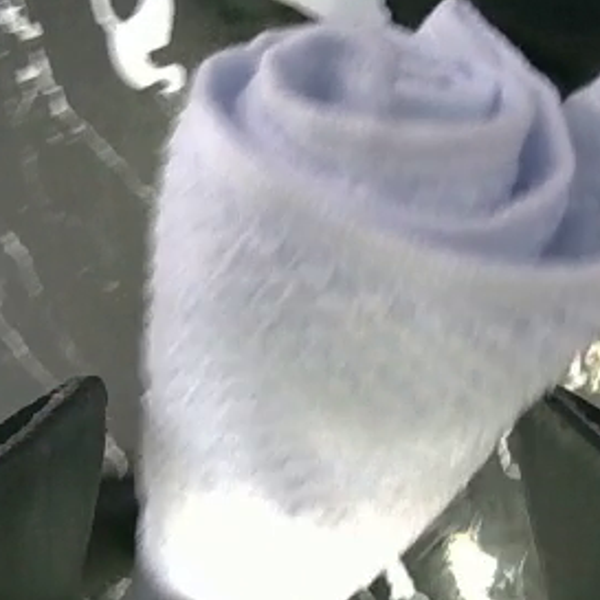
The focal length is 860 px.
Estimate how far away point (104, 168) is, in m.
0.204
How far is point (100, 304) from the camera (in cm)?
22.8
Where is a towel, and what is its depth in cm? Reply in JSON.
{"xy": [401, 234], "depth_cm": 11.2}
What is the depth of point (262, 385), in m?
0.130
